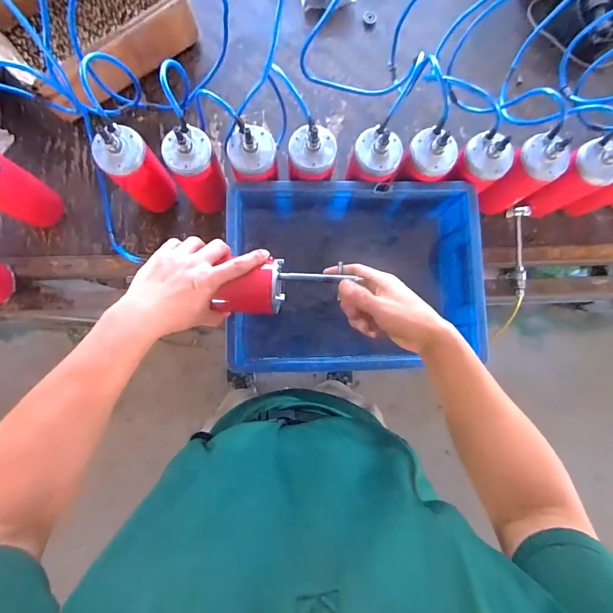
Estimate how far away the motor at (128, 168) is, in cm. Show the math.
Opposite edges: (98, 131), (174, 204)
Actual size ≈ 17.8 cm
Apparent size = √((174 - 98)² + (204 - 131)²) = 105 px
Focal length ≈ 350 px
Depth = focal length × actual size / apparent size = 350 × 17.8 / 105 = 59.3 cm
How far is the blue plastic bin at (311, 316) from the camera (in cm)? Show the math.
Opposite edges: (226, 321), (487, 321)
Actual size ≈ 45.7 cm
Apparent size = 487 - 226 = 261 px
Depth = focal length × actual size / apparent size = 350 × 45.7 / 261 = 61.3 cm
